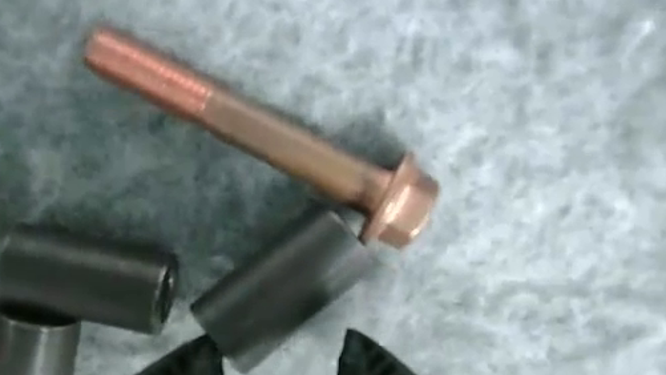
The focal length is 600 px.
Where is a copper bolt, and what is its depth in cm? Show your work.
Location: (251, 133)
Endpoints: (121, 30), (425, 222)
Size in the image = √((425 − 121)² + (222 − 30)²) = 360 px
Actual size ≈ 7.2 cm
Distance = focal length × actual size / size in the image = 600 × 7.2 / 360 = 12.0 cm
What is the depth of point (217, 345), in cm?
12.0
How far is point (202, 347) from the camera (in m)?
0.12
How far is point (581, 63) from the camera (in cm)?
11.8
